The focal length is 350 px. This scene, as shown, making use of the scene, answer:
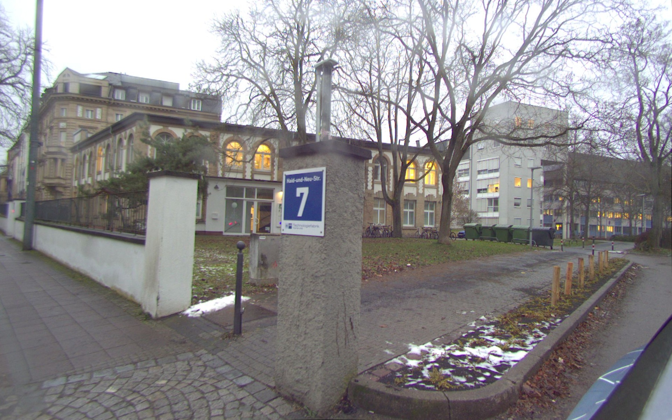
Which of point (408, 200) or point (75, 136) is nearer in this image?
point (408, 200)

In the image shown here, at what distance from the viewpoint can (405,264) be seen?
9944 millimetres

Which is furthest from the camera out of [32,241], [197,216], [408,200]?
[408,200]

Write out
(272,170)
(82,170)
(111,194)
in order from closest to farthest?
(111,194), (272,170), (82,170)

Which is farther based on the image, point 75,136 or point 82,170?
point 75,136

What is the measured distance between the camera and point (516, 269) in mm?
9705

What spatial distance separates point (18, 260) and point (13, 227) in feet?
33.2

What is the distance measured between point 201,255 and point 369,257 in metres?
5.21

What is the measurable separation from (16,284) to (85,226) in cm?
208

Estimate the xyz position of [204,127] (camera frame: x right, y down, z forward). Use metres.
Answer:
(-9.08, -5.38, 24.87)

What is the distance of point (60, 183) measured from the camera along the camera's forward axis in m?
43.9

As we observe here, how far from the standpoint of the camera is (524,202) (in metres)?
53.6

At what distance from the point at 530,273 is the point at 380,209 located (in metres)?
21.0

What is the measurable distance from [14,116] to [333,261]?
29.1 metres

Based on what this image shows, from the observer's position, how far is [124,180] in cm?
1698

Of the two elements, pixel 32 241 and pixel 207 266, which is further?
pixel 32 241

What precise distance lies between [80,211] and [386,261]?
8.20 metres

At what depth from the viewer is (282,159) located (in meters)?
26.6

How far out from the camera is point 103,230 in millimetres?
6768

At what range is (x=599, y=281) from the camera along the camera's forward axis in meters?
8.36

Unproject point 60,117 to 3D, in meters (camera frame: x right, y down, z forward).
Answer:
(-35.31, -11.10, 45.25)

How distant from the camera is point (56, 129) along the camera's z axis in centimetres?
4532

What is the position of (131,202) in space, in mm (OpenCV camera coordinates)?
(-3525, -59, 6133)
